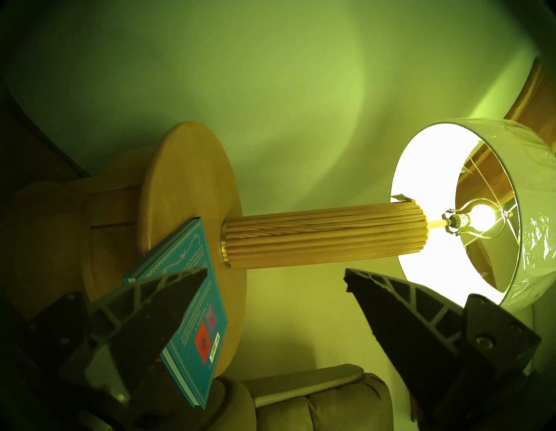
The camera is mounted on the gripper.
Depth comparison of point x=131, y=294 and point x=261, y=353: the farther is point x=261, y=353.
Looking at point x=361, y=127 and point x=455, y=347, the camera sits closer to point x=455, y=347.
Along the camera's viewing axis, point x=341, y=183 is 0.925 m out.
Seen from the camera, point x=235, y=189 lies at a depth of 0.605 m.
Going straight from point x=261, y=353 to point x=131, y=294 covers 1.188 m.
